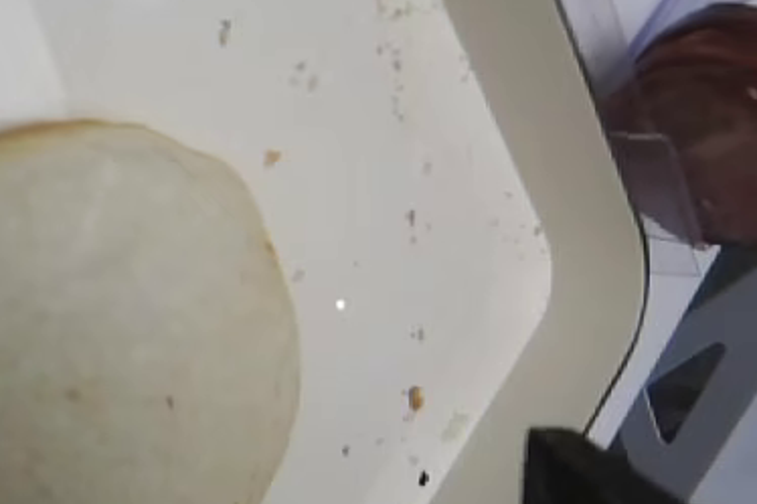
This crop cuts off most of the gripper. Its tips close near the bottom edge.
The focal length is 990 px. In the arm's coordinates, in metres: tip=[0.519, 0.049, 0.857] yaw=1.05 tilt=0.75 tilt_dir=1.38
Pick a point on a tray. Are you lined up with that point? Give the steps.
Tray: at (561, 237)
Where the gripper would land if it went straight down: (15, 405)
Gap right in the image ≈ 0.177 m
Gap up in the image ≈ 0.013 m
Image right, in the arm's axes = (cos(yaw), sin(yaw)) = (cos(1.05), sin(1.05)) = (0.498, 0.867)
Image up, in the arm's axes = (-sin(yaw), cos(yaw)) = (-0.867, 0.498)
Move = gap right · image right + gap up · image up = 0.177 · (0.498, 0.867) + 0.013 · (-0.867, 0.498) = (0.077, 0.160) m
Target = tip + move = (0.519, 0.049) + (0.077, 0.160) = (0.596, 0.209) m
Length of the move = √(0.077² + 0.160²) = 0.178 m
Lined up (within 0.02 m)? 0.178 ≥ 0.02, so no
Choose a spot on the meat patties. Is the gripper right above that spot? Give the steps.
Meat patties: at (729, 122)
Where the gripper would land if it went straight down: (15, 405)
Gap right in the image ≈ 0.183 m
Gap up in the image ≈ 0.045 m
Image right, in the arm's axes = (cos(yaw), sin(yaw)) = (cos(1.05), sin(1.05)) = (0.498, 0.867)
Image up, in the arm's axes = (-sin(yaw), cos(yaw)) = (-0.867, 0.498)
Move = gap right · image right + gap up · image up = 0.183 · (0.498, 0.867) + 0.045 · (-0.867, 0.498) = (0.052, 0.181) m
Target = tip + move = (0.519, 0.049) + (0.052, 0.181) = (0.571, 0.230) m
Length of the move = √(0.052² + 0.181²) = 0.188 m
Lined up (within 0.02 m)? 0.188 ≥ 0.02, so no
